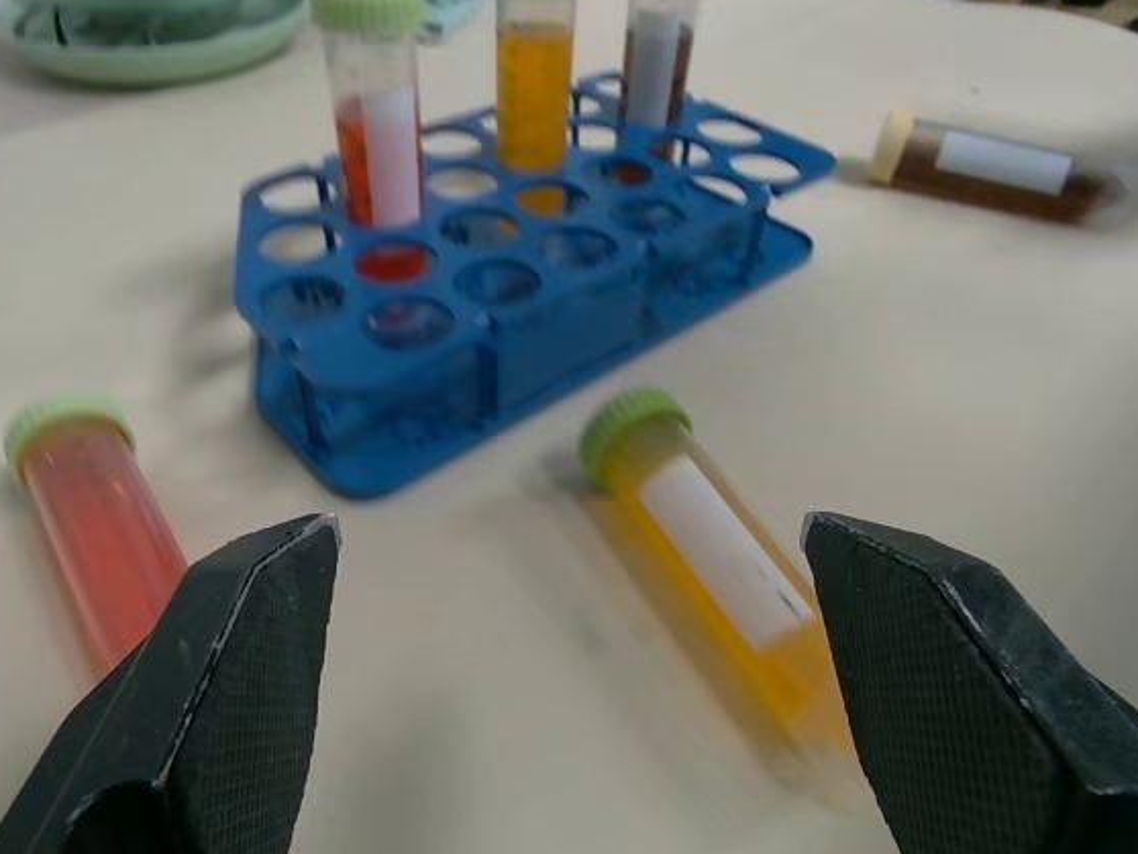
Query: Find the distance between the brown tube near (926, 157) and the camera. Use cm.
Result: Around 38.3 centimeters
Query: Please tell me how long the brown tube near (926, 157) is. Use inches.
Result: Around 4.2 inches
